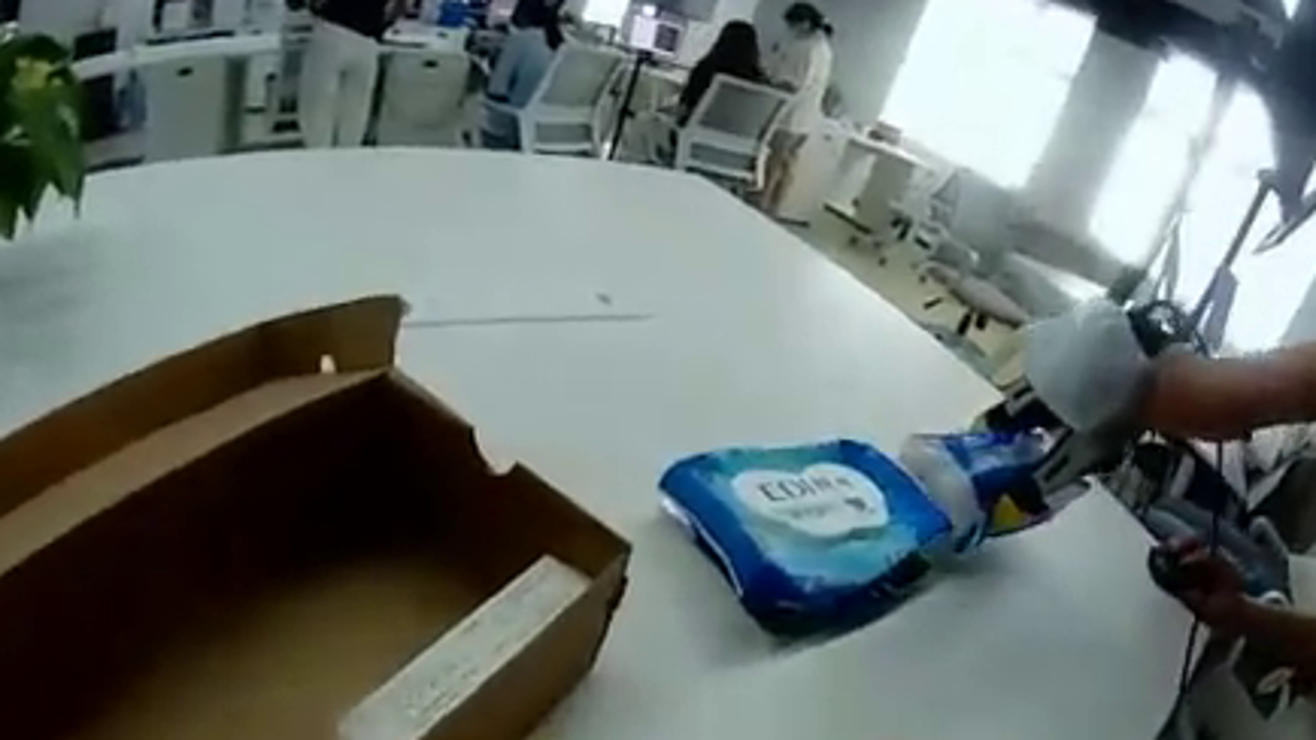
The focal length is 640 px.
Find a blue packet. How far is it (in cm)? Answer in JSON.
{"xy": [820, 532], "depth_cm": 35.6}
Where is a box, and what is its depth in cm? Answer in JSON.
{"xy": [247, 577], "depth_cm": 25.0}
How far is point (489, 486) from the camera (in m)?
0.268
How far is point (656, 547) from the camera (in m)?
0.372
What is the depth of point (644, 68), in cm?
303.1
